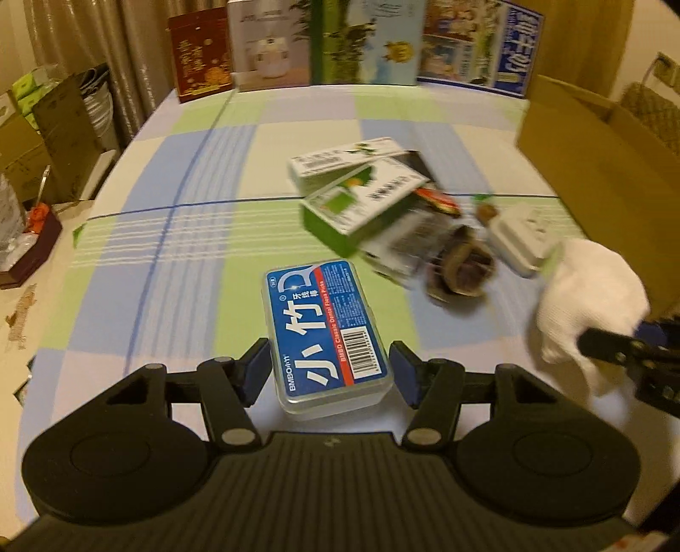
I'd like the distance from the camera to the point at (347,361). Its depth is about 143 mm.
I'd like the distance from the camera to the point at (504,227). Its depth is about 258 mm.
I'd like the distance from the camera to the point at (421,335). Its depth is about 226 mm.
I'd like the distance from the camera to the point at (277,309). Its depth is about 161 mm.
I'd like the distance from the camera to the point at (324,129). Its depth is about 409 mm.
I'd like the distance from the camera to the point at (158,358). Its depth is about 209 mm.
